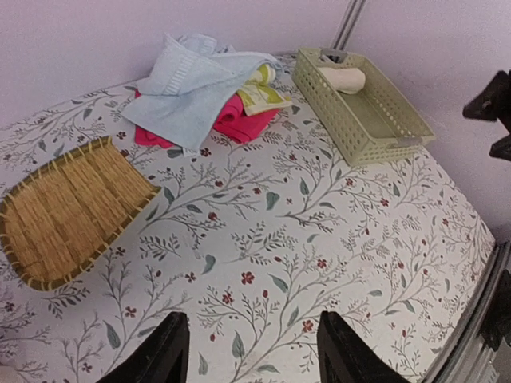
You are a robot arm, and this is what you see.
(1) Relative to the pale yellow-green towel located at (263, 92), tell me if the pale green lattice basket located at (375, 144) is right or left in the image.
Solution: right
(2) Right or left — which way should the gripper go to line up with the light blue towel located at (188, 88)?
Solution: left
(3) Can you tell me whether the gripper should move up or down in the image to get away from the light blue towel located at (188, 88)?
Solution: down
